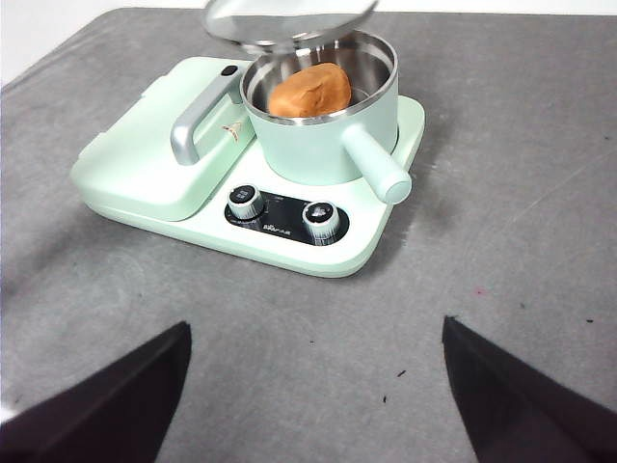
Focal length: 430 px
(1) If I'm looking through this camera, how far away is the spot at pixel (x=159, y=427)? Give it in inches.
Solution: 4.1 inches
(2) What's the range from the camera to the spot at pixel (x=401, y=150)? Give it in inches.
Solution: 18.2 inches
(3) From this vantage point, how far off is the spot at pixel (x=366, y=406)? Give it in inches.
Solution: 14.1 inches
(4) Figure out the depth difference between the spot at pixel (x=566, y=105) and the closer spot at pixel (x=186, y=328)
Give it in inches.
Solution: 16.4 inches
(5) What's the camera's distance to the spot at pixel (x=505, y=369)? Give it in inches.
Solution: 3.6 inches
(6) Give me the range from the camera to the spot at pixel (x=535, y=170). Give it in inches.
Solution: 19.1 inches
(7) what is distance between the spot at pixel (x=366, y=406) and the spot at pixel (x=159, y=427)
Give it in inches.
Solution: 11.1 inches
